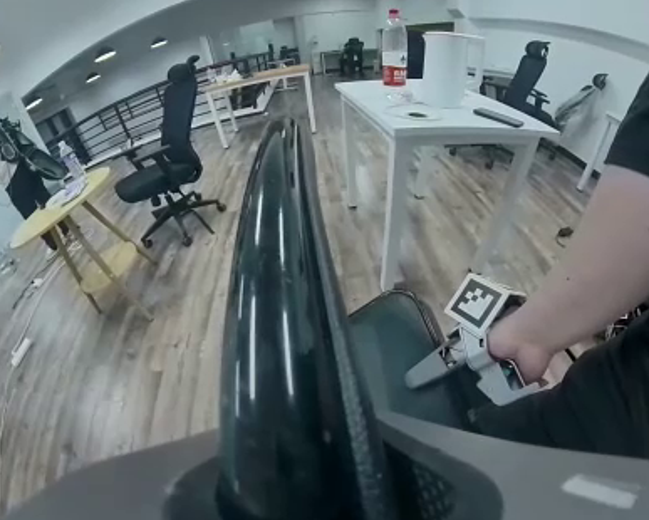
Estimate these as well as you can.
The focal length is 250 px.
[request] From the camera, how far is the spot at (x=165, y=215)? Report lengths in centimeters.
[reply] approximately 168.5 cm
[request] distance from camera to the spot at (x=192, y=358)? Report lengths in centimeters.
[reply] approximately 101.1 cm
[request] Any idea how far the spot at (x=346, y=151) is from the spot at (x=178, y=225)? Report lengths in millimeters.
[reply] approximately 1347 mm
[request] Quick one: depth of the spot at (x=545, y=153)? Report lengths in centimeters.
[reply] approximately 227.1 cm
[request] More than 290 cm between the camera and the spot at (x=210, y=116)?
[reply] yes
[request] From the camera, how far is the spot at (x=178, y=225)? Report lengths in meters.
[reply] approximately 1.808 m
